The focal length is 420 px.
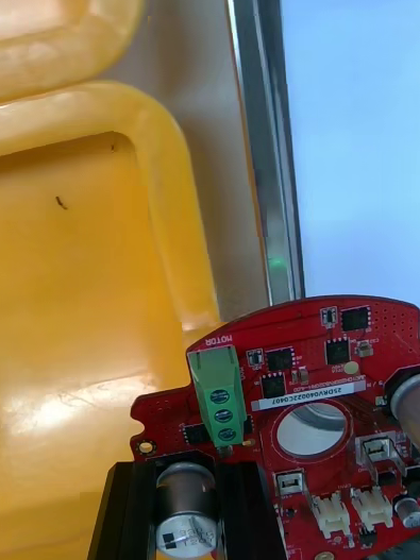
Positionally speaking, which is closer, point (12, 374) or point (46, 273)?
point (46, 273)

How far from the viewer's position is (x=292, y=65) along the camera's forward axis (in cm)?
18.7

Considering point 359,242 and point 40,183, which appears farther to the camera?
point 359,242

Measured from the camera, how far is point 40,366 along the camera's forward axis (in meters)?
0.238

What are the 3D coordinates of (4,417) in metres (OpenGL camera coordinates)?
(-0.126, -0.084, -0.249)

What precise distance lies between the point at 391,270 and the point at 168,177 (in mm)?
155

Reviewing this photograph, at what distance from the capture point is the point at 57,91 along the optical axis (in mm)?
123

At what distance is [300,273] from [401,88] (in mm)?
100

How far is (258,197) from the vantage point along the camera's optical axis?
0.195m

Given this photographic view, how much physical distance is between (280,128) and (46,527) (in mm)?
306

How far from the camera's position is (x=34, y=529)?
11.51 inches

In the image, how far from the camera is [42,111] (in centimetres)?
12.4

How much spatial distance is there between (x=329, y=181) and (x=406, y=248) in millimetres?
61

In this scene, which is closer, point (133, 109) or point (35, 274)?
point (133, 109)

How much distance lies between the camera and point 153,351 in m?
0.242

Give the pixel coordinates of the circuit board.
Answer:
[304,417]

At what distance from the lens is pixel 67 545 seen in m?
0.296

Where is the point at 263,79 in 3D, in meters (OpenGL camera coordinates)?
(0.021, 0.078, -0.163)
